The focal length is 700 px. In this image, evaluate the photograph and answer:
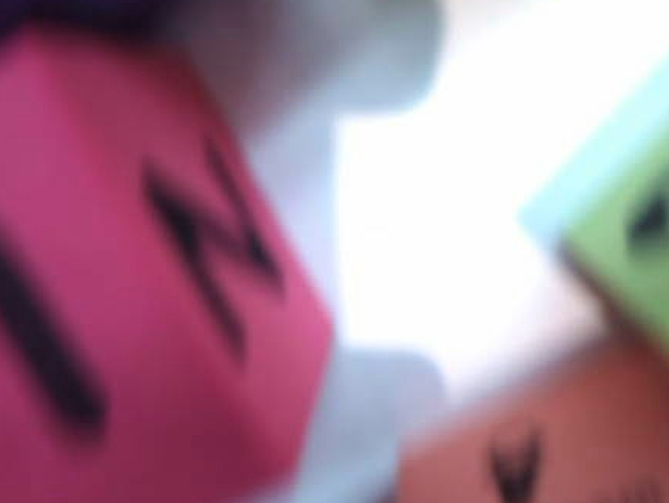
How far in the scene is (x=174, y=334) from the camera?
0.073m

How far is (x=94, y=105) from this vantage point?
0.251 feet

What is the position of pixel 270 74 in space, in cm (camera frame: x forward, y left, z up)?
(11.6, 1.0, 2.9)

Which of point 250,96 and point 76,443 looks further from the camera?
point 250,96

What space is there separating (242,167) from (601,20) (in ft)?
0.201

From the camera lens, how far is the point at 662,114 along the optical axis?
0.111 m

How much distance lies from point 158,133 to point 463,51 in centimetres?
5.1

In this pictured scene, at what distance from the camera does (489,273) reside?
120 millimetres

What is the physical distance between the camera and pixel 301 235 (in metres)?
0.122

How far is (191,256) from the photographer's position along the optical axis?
8.0 centimetres

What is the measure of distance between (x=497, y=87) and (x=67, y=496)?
0.085 m

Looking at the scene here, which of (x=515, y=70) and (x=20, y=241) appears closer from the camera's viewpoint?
(x=20, y=241)

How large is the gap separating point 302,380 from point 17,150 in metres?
0.046

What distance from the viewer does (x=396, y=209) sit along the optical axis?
11.9cm

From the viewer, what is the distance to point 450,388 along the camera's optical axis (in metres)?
0.125

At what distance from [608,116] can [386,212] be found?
0.039 metres

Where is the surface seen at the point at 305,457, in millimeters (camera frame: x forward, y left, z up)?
(131, 5, -39)

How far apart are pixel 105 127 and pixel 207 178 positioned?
0.076ft

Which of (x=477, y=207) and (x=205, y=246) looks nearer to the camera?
(x=205, y=246)

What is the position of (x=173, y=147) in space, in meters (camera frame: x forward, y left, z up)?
(0.092, 0.021, 0.013)

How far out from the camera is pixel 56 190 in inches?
2.76
